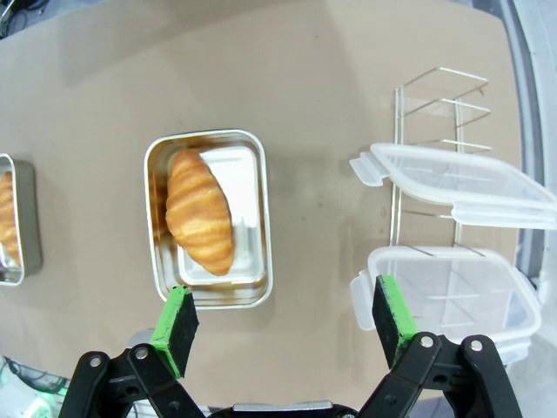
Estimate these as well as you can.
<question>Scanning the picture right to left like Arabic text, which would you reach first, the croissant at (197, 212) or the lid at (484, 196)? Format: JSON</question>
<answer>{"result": "the lid"}</answer>
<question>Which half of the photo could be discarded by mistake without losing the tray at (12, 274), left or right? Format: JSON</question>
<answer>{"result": "right"}</answer>
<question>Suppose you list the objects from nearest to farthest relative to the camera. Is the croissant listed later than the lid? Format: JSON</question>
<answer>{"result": "yes"}</answer>
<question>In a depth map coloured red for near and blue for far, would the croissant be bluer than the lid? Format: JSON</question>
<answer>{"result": "yes"}</answer>
